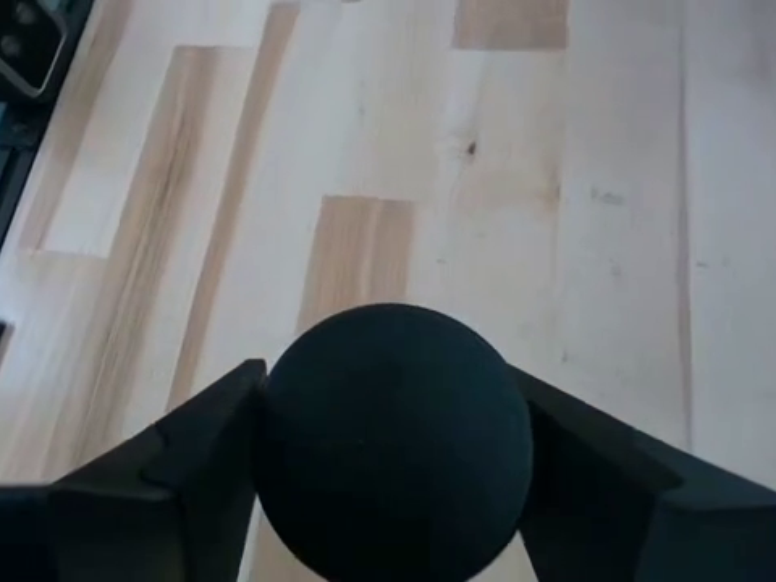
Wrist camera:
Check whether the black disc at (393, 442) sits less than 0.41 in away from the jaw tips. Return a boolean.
False

